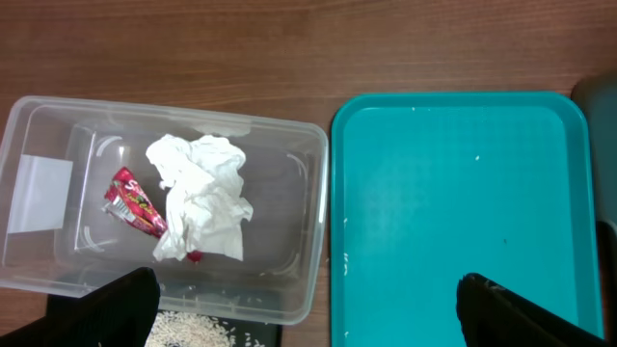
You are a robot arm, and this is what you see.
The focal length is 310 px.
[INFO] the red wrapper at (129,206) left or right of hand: Left.
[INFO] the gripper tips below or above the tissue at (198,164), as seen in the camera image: Below.
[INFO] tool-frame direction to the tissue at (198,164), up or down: Down.
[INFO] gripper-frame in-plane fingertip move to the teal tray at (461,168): 19 cm to the right; 9 cm down.
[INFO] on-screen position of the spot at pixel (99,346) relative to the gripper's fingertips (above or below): Below.
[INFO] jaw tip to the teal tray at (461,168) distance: 35 cm.
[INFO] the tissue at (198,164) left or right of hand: Left.
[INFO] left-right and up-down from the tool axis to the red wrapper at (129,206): 20 cm to the left; 12 cm down.
